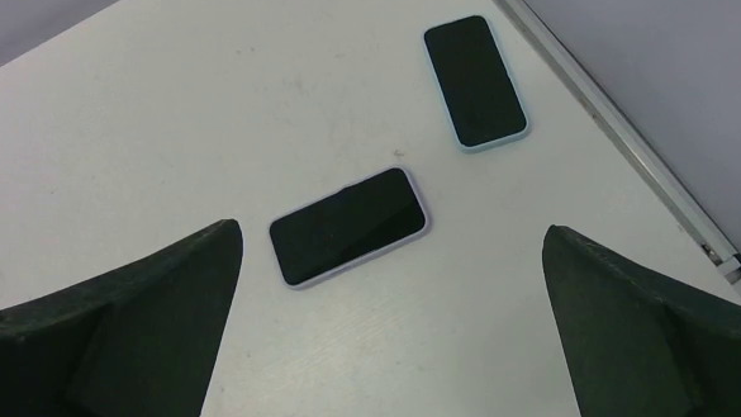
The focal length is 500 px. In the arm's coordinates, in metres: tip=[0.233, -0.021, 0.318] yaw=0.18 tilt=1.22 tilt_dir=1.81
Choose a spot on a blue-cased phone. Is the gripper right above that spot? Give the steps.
Blue-cased phone: at (474, 81)
Spot straight below the gripper: (445, 312)
Error right in the picture: about 0.034 m
Error up in the picture: about 0.229 m
Picture right, in the arm's axes = (cos(yaw), sin(yaw)) = (cos(0.18), sin(0.18)) = (0.984, 0.179)
Picture up, in the arm's axes = (-sin(yaw), cos(yaw)) = (-0.179, 0.984)
Move = error right * picture right + error up * picture up = 0.034 * (0.984, 0.179) + 0.229 * (-0.179, 0.984) = (-0.008, 0.231) m
New position = tip + move = (0.233, -0.021) + (-0.008, 0.231) = (0.225, 0.210) m
Length of the move = sqrt((-0.008)^2 + 0.231^2) = 0.231 m
Lined up (within 0.02 m)? 0.231 >= 0.02, so no
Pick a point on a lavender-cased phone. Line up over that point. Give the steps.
Lavender-cased phone: at (350, 227)
Spot straight below the gripper: (445, 312)
Error right in the picture: about -0.090 m
Error up in the picture: about 0.079 m
Picture right, in the arm's axes = (cos(yaw), sin(yaw)) = (cos(0.18), sin(0.18)) = (0.984, 0.179)
Picture up, in the arm's axes = (-sin(yaw), cos(yaw)) = (-0.179, 0.984)
Move = error right * picture right + error up * picture up = -0.090 * (0.984, 0.179) + 0.079 * (-0.179, 0.984) = (-0.103, 0.062) m
New position = tip + move = (0.233, -0.021) + (-0.103, 0.062) = (0.130, 0.041) m
Length of the move = sqrt((-0.103)^2 + 0.062^2) = 0.120 m
Lined up before the move (within 0.02 m)? 0.120 >= 0.02, so no
